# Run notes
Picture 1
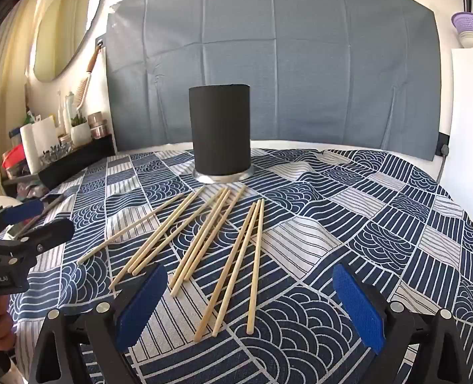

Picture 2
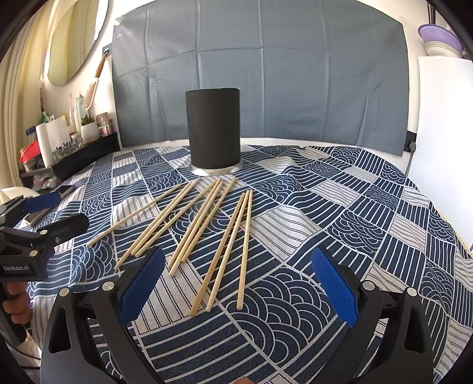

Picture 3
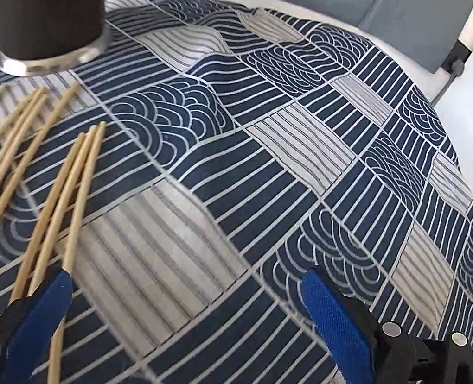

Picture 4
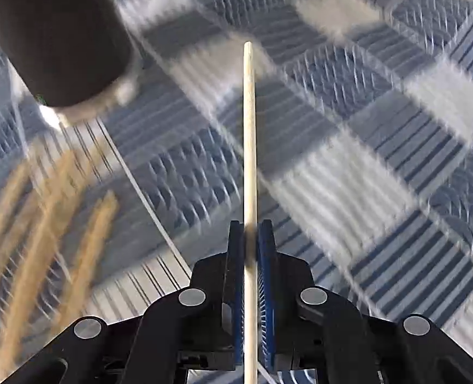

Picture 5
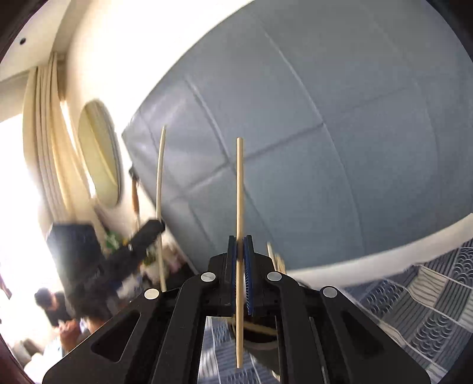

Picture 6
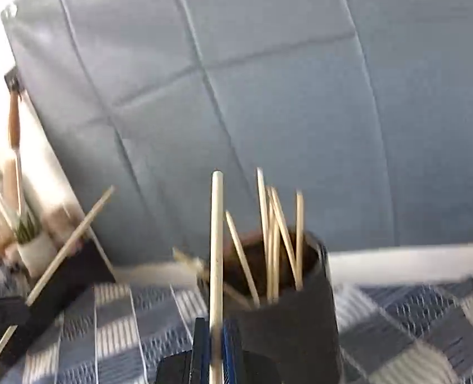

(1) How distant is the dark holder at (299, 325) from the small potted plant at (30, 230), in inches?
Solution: 23.9 inches
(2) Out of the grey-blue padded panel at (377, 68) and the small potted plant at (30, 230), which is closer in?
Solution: The grey-blue padded panel
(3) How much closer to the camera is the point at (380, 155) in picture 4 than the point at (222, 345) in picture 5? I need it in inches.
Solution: 2.9 inches
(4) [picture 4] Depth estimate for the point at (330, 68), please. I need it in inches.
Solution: 10.4 inches
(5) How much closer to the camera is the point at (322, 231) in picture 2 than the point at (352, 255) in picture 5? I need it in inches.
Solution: 5.4 inches
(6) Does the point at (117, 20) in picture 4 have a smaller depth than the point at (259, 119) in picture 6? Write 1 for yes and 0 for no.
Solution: 1
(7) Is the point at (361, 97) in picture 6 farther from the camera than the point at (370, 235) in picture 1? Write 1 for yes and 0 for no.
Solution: 1
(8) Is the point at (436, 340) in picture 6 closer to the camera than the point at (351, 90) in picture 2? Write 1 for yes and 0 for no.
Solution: 1
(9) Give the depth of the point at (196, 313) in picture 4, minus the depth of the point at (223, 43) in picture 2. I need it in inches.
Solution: -13.5 inches
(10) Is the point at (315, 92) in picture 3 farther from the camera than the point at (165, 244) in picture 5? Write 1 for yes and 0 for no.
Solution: 0
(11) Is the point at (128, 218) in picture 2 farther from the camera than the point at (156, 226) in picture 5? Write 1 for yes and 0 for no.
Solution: 1
